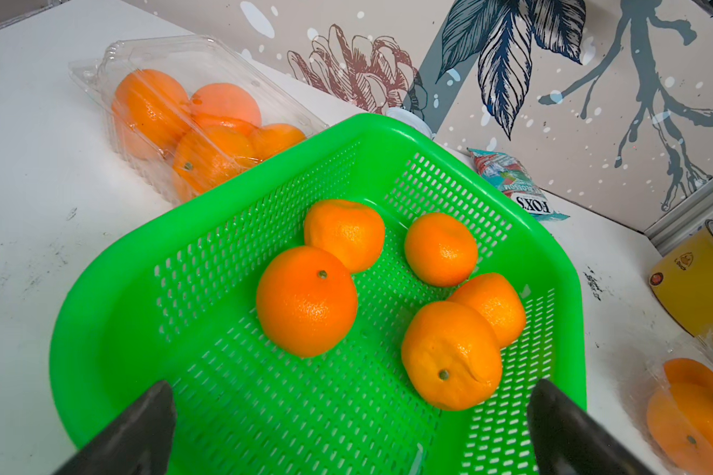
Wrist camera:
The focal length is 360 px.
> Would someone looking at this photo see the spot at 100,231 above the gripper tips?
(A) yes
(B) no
A
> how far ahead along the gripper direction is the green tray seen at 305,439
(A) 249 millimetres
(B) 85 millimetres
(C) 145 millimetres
B
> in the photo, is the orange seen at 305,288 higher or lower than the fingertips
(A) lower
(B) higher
B
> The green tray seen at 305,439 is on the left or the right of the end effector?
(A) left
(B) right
A
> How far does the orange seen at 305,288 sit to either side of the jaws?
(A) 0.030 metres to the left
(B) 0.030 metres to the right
A
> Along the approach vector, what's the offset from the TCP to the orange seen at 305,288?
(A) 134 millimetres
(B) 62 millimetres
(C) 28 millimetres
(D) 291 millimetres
A
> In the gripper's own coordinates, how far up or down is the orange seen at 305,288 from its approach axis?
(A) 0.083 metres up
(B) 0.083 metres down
B
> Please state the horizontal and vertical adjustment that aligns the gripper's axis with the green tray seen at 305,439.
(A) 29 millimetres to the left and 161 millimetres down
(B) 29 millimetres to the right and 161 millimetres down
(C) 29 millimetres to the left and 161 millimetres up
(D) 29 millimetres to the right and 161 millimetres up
A
